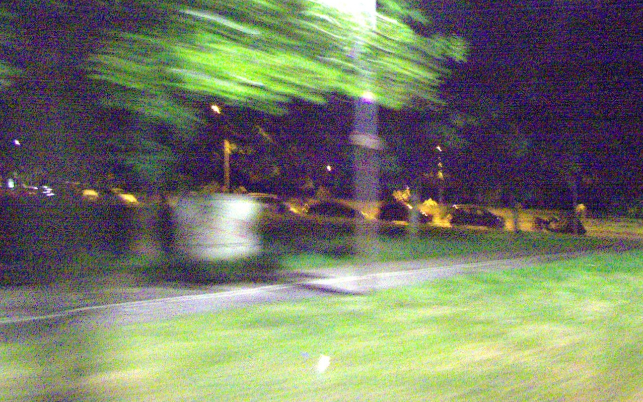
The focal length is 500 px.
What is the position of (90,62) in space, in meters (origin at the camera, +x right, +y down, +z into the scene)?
(-1.51, -0.88, 3.30)

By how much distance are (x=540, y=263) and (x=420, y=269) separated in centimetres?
297

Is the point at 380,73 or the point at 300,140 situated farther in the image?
the point at 300,140

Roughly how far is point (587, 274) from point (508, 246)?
26.4ft

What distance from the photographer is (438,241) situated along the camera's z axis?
1760 cm

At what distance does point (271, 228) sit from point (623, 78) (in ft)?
121

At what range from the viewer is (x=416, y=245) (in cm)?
1658

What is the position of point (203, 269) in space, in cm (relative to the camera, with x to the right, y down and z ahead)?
(-253, 141, 1079)

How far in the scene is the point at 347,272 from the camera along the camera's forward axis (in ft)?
35.7

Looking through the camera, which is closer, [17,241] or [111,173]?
[111,173]

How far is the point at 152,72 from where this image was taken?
3.63 m

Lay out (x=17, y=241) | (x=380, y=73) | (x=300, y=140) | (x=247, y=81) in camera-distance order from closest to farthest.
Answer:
(x=380, y=73) < (x=247, y=81) < (x=17, y=241) < (x=300, y=140)

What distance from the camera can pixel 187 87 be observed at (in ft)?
13.3

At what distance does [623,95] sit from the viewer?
4305cm

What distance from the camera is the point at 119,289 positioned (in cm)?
854

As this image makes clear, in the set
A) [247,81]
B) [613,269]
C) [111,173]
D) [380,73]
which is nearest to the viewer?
[380,73]

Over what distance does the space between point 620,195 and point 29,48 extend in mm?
48923

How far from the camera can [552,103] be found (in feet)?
66.1

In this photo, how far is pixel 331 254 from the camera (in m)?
13.3

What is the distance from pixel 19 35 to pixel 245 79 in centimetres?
146

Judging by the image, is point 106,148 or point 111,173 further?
point 111,173

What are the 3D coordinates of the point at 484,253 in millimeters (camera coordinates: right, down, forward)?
(5189, 1590, 15836)

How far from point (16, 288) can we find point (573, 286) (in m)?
9.81
